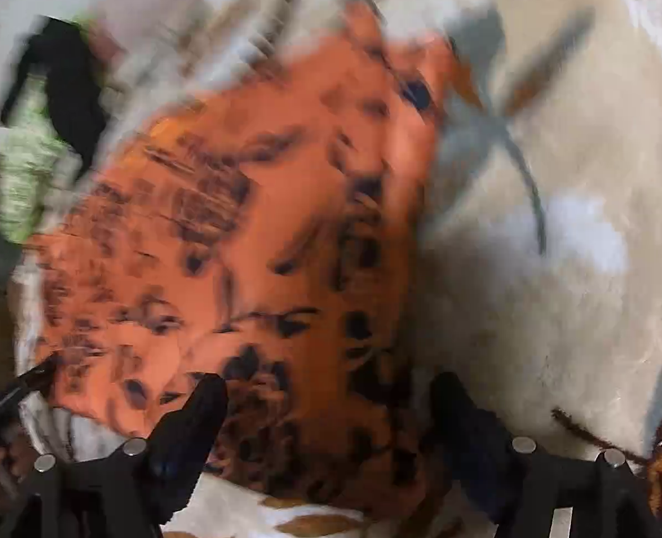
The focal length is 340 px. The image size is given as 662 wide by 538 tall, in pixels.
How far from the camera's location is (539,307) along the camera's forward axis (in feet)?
0.302

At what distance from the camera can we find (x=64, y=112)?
44.3 centimetres

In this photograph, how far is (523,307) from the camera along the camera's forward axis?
3.74 inches

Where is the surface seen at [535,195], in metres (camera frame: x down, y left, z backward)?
(-0.026, -0.071, -0.100)

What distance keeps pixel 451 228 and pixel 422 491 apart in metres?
0.093

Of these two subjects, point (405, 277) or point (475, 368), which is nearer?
point (475, 368)

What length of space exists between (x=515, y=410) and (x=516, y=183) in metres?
0.077

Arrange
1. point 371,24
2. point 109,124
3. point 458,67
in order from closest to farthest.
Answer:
point 458,67 < point 371,24 < point 109,124

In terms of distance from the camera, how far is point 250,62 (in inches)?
9.86

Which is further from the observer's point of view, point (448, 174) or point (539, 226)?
point (448, 174)

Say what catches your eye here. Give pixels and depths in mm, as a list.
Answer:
- blanket [568,171]: 94 mm
- black garment [70,82]: 435 mm

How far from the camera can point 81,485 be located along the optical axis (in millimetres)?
51

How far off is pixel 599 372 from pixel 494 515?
0.053 metres

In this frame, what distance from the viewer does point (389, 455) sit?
0.100m

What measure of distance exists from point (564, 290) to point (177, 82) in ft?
1.383

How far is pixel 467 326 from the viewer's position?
104 millimetres

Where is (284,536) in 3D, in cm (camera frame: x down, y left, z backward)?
(12.0, 2.1, -11.7)

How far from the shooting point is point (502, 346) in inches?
3.76
